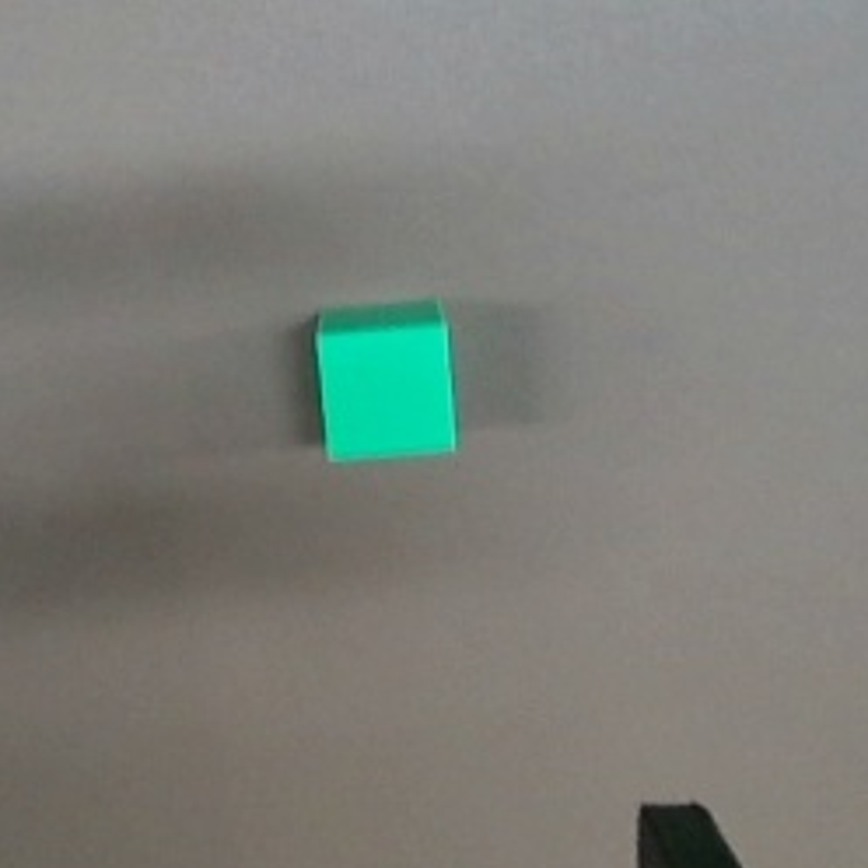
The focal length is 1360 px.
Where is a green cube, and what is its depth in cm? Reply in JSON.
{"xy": [379, 351], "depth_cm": 37.2}
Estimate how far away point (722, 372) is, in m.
0.393
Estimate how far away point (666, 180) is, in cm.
38.0
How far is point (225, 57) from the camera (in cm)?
37.7
